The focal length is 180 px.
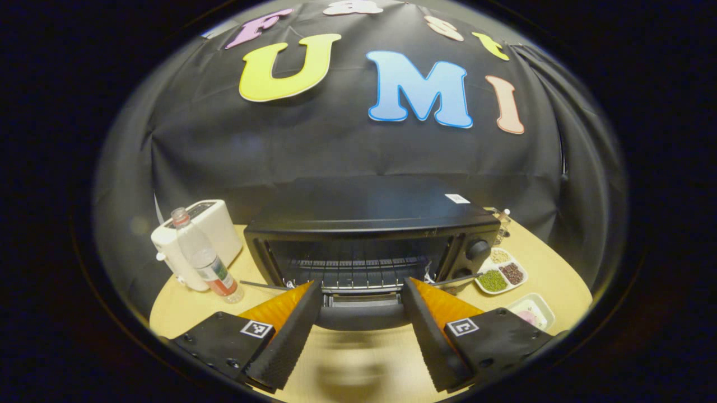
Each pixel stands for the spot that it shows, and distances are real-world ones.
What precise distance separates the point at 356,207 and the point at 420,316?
0.619ft

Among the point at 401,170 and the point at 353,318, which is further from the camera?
the point at 401,170

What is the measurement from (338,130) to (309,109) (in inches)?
4.36

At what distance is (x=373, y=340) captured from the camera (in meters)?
0.21

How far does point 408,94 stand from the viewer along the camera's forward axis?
418 mm

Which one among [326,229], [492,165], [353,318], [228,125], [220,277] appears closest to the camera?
[353,318]

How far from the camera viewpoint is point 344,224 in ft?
0.68

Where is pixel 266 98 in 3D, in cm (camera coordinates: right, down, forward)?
(-27.5, -36.0, 38.8)

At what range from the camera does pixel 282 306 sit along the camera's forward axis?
9.5 cm

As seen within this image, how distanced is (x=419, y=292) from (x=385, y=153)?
0.45 metres

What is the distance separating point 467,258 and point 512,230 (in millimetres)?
462

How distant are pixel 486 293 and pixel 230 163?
0.80m

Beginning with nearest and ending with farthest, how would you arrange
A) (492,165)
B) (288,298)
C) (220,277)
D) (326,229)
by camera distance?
(288,298) → (326,229) → (220,277) → (492,165)

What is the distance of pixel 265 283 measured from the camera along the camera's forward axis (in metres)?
0.33

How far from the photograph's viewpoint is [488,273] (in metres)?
0.30

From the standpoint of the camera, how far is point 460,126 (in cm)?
45.4

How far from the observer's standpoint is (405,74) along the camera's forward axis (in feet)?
1.28

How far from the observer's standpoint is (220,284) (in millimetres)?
230

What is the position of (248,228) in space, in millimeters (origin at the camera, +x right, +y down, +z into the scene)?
(-140, 32, 194)

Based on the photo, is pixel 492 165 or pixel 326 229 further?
pixel 492 165

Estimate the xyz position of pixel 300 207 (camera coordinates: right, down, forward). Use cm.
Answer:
(-8.7, 0.3, 25.6)

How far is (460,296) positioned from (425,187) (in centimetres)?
26.8

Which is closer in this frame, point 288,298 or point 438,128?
point 288,298
